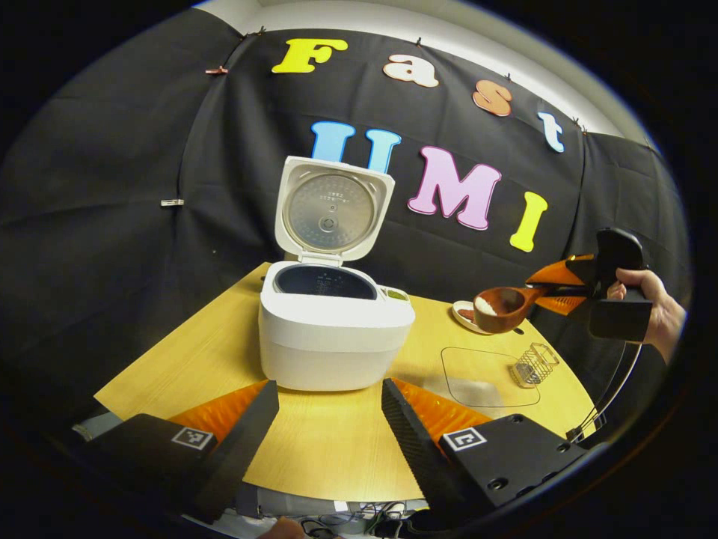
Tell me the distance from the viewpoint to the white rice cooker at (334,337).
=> Depth: 286 millimeters.
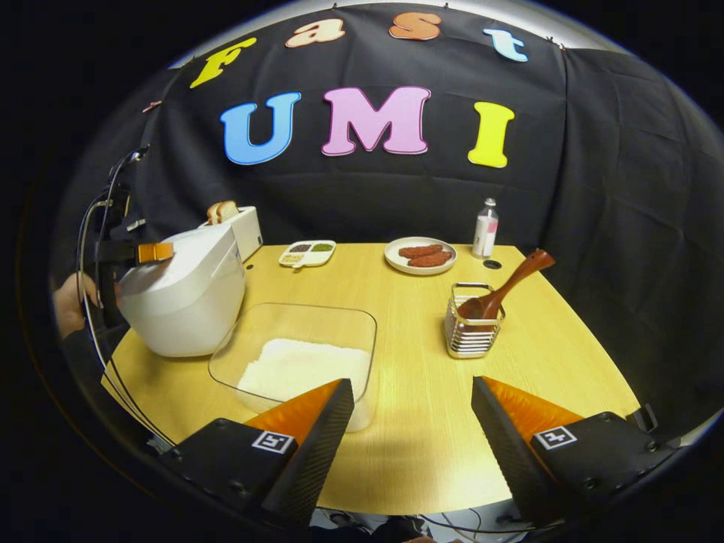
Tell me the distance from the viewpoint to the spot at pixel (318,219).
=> Depth: 855 millimeters.
